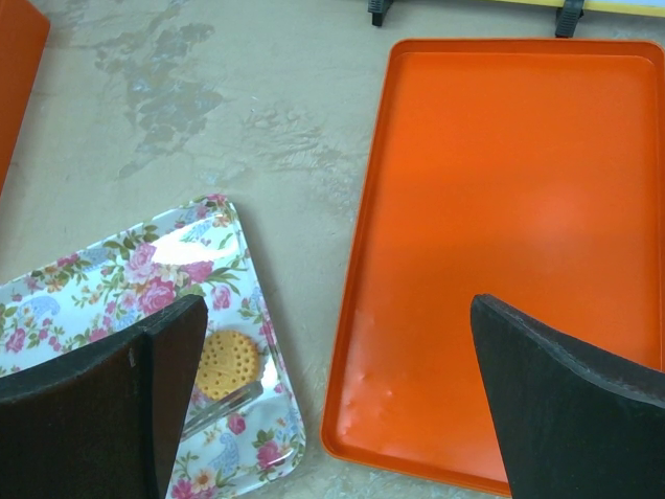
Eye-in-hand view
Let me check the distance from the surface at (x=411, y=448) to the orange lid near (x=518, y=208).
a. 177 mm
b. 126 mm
a

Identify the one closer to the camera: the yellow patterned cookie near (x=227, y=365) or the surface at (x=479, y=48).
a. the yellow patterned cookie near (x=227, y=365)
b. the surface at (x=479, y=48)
a

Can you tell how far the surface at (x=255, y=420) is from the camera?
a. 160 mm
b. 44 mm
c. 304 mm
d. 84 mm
c

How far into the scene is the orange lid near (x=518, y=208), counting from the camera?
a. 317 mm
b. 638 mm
a

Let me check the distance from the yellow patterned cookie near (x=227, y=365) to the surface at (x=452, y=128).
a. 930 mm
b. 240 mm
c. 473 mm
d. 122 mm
b

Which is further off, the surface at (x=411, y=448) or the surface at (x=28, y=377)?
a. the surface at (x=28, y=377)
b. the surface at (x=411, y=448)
b

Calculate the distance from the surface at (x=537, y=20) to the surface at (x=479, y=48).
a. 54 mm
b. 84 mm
a

